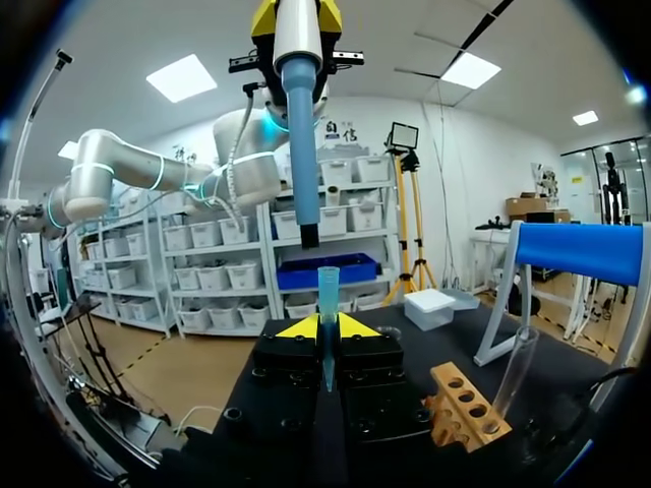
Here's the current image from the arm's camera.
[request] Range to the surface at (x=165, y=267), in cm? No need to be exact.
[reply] Maybe 172 cm.
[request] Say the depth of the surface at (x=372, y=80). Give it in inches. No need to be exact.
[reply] It's roughly 76 in from the lens.
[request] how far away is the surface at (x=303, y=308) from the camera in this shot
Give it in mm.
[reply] It's about 1863 mm away.
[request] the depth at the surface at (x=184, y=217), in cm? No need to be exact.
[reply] About 215 cm from the camera.
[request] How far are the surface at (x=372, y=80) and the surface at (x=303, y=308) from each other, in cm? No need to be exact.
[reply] Roughly 253 cm in a straight line.
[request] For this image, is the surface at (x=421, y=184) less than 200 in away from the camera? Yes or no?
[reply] yes
